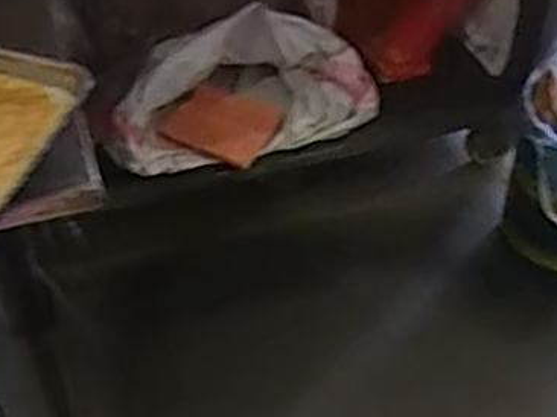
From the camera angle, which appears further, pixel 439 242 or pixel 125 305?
pixel 439 242

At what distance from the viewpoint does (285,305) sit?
5.676 feet

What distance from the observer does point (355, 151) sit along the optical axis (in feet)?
6.20

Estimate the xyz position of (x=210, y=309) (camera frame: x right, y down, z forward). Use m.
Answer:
(-0.136, 0.203, 1.702)

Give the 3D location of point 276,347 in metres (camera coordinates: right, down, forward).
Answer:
(-0.004, 0.274, 1.666)

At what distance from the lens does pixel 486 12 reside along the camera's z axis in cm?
195.8

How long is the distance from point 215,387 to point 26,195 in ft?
2.66

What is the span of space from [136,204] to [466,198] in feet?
2.41

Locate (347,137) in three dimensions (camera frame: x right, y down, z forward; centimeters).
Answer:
(15.1, -15.4, 186.6)

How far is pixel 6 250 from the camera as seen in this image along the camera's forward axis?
3.510ft

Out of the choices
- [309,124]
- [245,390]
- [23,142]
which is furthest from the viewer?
[309,124]

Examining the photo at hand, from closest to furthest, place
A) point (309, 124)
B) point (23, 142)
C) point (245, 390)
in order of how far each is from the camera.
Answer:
point (23, 142)
point (245, 390)
point (309, 124)

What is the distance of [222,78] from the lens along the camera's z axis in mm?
1870

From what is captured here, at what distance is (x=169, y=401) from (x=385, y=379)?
41.9 cm

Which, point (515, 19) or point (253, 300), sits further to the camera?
point (515, 19)

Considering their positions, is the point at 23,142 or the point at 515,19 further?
the point at 515,19

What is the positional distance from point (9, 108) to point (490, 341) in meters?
1.12

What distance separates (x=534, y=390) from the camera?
1577 mm

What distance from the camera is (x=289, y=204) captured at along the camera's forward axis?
1.84m

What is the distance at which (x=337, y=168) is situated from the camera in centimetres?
189.0

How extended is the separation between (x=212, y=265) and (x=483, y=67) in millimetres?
806

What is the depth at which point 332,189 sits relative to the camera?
1892 millimetres

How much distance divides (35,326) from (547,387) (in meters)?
0.97
